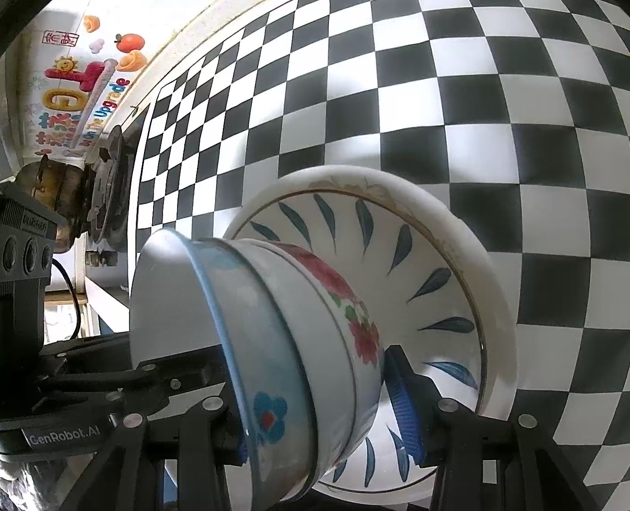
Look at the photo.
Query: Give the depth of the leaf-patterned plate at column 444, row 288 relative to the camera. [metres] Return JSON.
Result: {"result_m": 0.110}
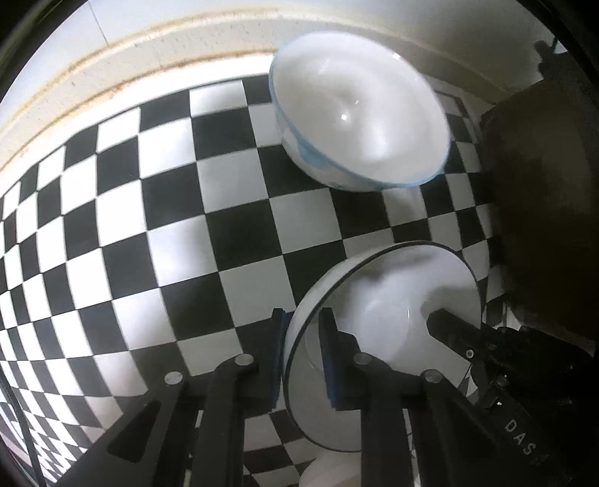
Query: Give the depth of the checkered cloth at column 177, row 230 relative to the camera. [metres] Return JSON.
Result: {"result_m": 0.157}
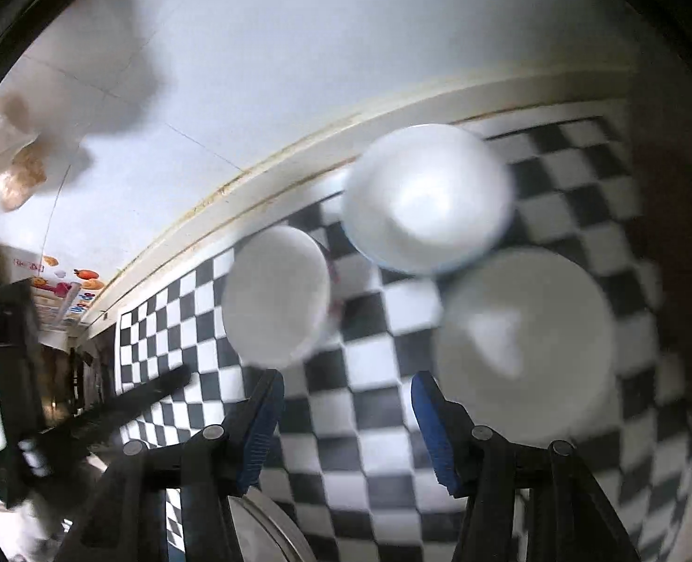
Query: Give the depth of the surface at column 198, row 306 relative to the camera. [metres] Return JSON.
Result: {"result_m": 0.359}
